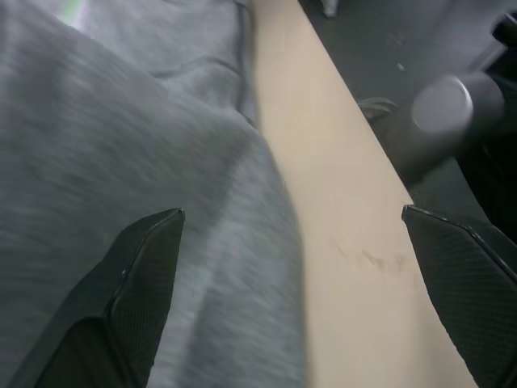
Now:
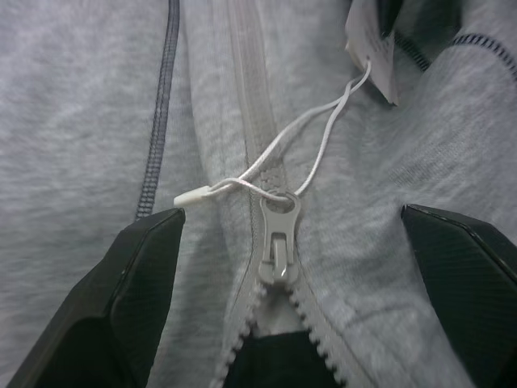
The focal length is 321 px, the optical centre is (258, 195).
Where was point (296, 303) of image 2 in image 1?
out of view
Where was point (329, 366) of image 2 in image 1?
out of view
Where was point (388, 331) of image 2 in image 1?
out of view
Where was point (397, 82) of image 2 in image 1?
hidden
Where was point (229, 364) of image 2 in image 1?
out of view
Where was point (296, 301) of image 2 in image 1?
out of view
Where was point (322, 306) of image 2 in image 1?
out of view
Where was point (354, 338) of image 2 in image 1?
out of view
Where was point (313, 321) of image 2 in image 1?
out of view
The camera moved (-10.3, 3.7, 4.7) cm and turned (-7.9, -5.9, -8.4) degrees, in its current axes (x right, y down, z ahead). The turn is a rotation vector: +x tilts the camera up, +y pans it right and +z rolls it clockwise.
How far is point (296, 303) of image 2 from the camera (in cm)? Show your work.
Same point in image 1: out of view, so can't triangulate
Depth ~ 8.4 cm
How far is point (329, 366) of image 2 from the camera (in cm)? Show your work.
Same point in image 1: out of view, so can't triangulate
Depth ~ 7.3 cm
